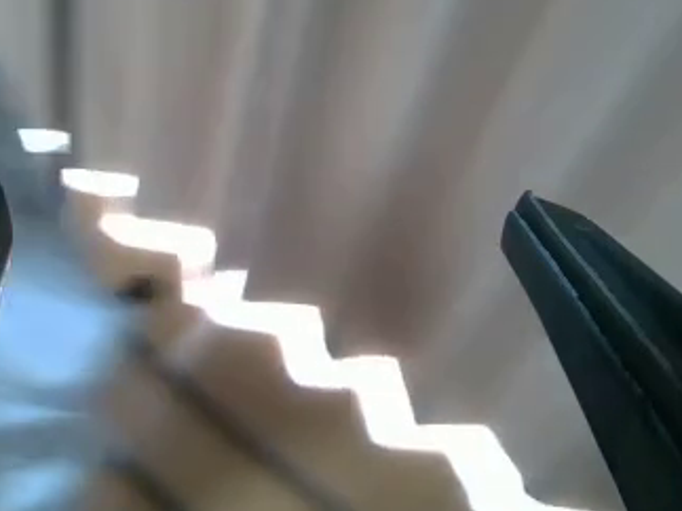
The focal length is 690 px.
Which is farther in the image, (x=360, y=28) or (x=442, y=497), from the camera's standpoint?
(x=442, y=497)

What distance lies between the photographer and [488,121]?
77.1cm

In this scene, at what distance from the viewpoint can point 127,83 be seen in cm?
96.4

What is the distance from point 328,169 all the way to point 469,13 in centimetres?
28.2

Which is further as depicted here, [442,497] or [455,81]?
[442,497]

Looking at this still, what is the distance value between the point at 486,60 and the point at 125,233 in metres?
0.713

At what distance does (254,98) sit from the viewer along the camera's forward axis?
89.4 centimetres

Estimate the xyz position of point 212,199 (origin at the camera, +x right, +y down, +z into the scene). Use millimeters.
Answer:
(-200, -87, 1044)

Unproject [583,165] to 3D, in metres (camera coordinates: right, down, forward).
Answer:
(0.244, -0.093, 0.754)

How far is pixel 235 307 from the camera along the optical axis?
3.763 ft

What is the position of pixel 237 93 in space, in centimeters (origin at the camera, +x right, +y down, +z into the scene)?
(-13.8, -21.5, 89.9)

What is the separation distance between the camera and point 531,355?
926mm

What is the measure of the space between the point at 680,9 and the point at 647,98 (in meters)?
0.083

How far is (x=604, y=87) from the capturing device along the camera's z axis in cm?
69.9

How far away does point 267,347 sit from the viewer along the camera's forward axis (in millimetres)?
1138

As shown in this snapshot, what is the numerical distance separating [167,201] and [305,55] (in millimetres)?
390

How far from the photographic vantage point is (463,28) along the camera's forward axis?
0.721 meters

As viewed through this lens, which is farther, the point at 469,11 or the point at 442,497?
the point at 442,497

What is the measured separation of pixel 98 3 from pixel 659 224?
0.736 meters

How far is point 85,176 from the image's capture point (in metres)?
1.135

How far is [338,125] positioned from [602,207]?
1.016 feet
